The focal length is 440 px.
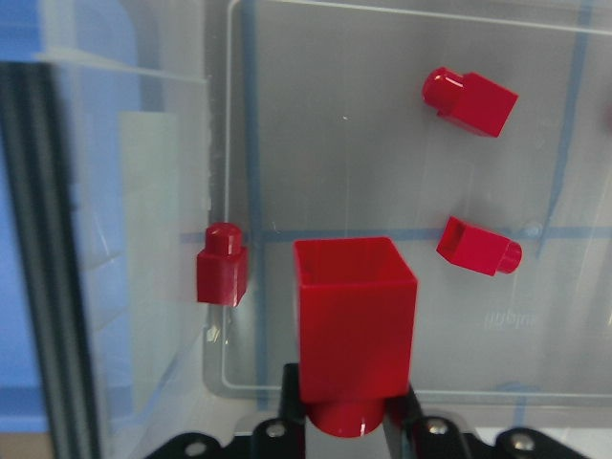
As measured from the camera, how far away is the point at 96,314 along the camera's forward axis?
6.74 inches

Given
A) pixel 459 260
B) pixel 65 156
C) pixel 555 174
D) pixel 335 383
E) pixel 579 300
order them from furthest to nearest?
pixel 579 300
pixel 555 174
pixel 459 260
pixel 65 156
pixel 335 383

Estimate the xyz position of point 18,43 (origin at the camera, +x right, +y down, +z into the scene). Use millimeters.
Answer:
(-200, -129, 304)

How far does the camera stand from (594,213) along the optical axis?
36.4cm

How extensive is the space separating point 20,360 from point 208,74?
0.925ft

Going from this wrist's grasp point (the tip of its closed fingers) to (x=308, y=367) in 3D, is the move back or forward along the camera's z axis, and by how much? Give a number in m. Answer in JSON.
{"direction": "back", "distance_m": 0.043}

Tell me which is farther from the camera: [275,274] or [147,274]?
[275,274]

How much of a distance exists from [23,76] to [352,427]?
15.0 cm

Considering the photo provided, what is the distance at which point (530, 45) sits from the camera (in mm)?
326

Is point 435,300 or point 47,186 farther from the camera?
point 435,300

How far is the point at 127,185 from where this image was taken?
0.661 ft

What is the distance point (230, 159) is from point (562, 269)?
11.40 inches

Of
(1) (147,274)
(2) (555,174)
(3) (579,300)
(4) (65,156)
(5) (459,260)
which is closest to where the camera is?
(4) (65,156)

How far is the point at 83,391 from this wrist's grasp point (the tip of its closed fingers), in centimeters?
10.3

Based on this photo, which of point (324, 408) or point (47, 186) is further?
point (47, 186)

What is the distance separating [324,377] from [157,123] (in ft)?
0.595

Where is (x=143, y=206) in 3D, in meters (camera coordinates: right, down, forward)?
(-0.082, -0.013, 0.222)

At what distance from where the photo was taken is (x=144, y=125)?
0.223m

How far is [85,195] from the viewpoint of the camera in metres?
0.162

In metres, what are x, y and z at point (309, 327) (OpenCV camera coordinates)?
(0.000, 0.025, 0.114)

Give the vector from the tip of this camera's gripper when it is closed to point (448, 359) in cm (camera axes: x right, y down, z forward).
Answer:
(11.0, 5.5, 23.0)

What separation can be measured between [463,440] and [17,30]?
0.358 meters

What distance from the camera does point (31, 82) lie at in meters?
0.144

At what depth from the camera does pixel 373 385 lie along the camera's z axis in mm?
121

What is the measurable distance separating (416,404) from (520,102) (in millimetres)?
286

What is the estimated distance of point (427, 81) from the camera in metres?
0.309

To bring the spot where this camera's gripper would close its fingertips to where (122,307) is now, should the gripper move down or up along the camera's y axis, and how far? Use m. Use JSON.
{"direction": "up", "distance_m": 0.023}
